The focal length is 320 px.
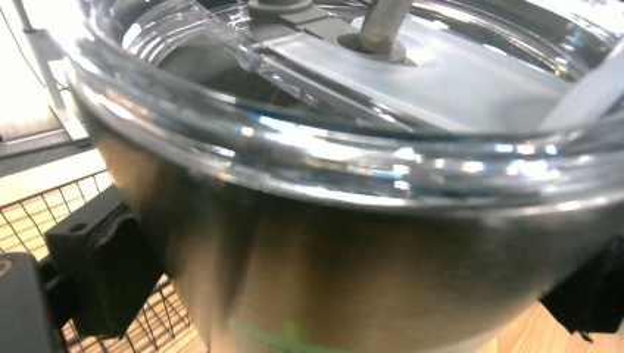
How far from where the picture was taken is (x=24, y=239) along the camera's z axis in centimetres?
32.3

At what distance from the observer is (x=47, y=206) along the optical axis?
35.2 centimetres

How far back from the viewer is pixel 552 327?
30.7 centimetres

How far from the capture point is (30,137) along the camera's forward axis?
144.7 cm

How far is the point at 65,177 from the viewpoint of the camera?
39.6 cm

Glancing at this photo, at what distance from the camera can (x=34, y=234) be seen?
1.076 feet

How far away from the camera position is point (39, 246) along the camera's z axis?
318mm

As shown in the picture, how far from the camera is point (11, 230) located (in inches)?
12.97

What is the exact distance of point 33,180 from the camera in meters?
0.385
